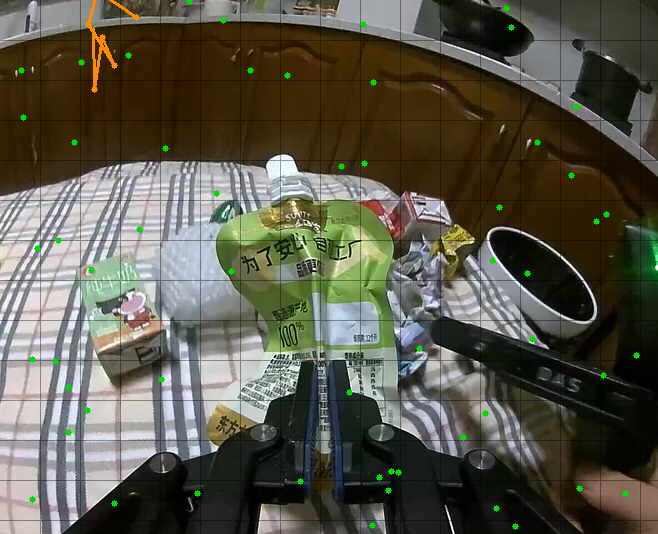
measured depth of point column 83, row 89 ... 85.9 centimeters
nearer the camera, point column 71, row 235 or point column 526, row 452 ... Point column 526, row 452
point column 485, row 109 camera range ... 63.7 centimeters
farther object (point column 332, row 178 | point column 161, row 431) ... Point column 332, row 178
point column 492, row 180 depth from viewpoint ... 70.3 centimeters
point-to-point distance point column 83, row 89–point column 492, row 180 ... 144.4 centimeters
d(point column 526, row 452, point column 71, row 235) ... 46.0 centimeters
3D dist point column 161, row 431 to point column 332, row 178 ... 40.2 centimeters
